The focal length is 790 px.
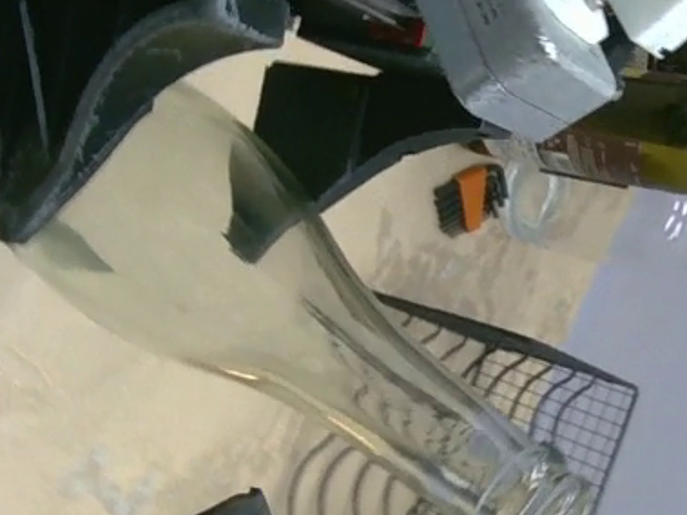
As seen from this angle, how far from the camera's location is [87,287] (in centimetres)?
25.7

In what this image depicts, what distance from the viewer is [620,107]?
1.565 feet

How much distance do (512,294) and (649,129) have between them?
271 mm

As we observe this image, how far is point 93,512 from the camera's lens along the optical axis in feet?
1.48

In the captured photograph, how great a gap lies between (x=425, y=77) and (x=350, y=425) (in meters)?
0.12

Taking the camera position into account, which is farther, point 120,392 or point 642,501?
point 642,501

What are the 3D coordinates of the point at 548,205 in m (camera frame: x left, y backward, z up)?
(-0.179, -0.673, 0.046)

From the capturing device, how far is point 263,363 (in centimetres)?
22.7

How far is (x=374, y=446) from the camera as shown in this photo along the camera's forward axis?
20.6 cm

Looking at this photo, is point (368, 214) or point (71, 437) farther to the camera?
point (368, 214)

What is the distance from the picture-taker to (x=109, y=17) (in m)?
0.21

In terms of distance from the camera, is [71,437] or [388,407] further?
[71,437]

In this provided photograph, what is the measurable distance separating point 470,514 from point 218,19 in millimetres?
126

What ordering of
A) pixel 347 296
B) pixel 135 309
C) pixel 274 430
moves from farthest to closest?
pixel 274 430, pixel 135 309, pixel 347 296

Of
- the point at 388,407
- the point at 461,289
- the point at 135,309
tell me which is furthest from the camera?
the point at 461,289

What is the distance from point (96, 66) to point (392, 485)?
1.610ft

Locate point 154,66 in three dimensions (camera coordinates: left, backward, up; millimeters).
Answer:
(42, -199, 44)

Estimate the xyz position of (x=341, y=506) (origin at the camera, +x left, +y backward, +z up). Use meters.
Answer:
(0.001, -0.598, -0.189)

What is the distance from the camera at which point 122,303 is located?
0.25 meters

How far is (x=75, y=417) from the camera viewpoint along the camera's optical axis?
1.418 ft

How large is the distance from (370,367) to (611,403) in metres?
0.62

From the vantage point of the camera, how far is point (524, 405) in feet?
2.49
